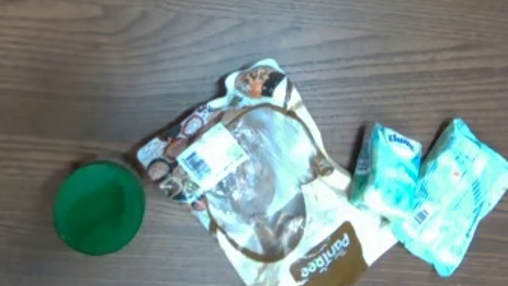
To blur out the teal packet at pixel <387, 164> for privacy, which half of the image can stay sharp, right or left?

left

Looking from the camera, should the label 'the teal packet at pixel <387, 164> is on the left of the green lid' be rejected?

yes

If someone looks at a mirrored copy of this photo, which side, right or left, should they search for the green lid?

right

